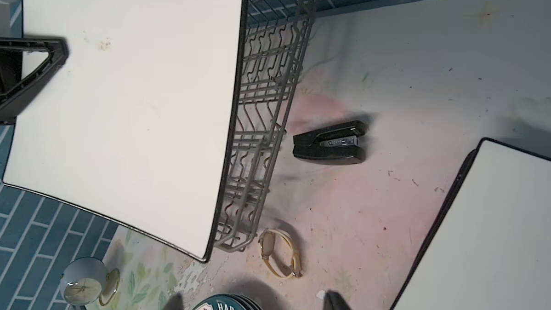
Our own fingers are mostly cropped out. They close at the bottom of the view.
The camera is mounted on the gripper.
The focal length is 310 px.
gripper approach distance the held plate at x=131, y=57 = 6.1in
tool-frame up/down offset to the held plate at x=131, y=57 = up 1.2in
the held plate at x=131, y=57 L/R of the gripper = left
